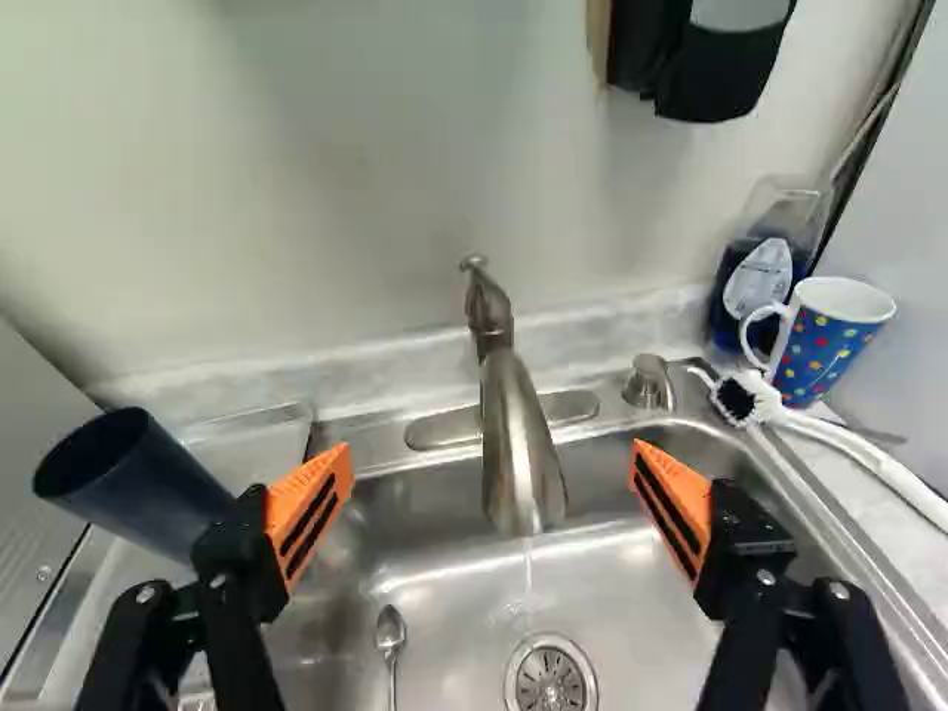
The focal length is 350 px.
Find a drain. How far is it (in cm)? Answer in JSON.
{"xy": [551, 677], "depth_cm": 44.2}
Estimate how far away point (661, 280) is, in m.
0.501
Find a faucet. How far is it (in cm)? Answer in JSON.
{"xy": [522, 461], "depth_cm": 20.4}
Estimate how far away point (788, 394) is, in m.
0.427
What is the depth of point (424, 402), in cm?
52.0
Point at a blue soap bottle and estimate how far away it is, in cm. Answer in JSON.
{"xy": [736, 273], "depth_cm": 43.2}
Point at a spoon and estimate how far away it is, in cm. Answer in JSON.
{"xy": [393, 636], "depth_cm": 47.5}
